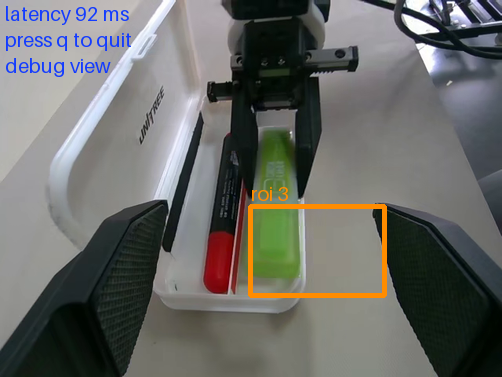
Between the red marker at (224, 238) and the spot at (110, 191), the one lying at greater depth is the red marker at (224, 238).
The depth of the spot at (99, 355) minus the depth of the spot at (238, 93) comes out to -0.121 meters.
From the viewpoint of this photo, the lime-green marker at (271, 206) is 0.167 meters away.
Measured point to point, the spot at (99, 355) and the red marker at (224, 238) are 0.121 meters apart.
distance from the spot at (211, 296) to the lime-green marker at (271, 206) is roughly 0.056 meters
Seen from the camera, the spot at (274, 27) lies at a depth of 0.173 meters.
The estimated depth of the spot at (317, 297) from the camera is 0.165 meters.
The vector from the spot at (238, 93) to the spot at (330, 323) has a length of 0.136 meters.
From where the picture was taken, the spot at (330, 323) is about 0.155 meters away.
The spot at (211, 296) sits 0.156 meters from the camera.
